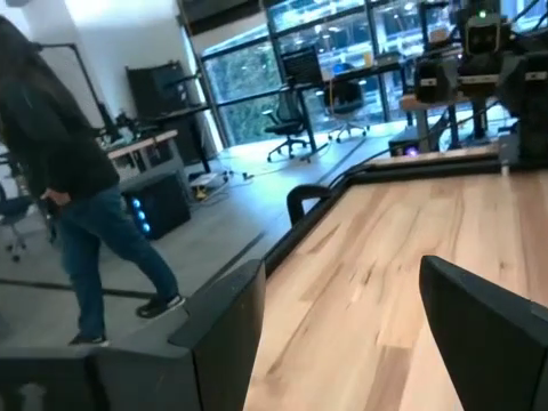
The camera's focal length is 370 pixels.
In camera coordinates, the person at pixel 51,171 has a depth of 68.1 in.
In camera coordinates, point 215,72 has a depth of 206.7 in.
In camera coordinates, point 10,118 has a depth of 64.8 in.
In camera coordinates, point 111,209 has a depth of 74.4 in.
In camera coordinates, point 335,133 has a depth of 189.9 in.
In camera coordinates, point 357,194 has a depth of 29.5 in.
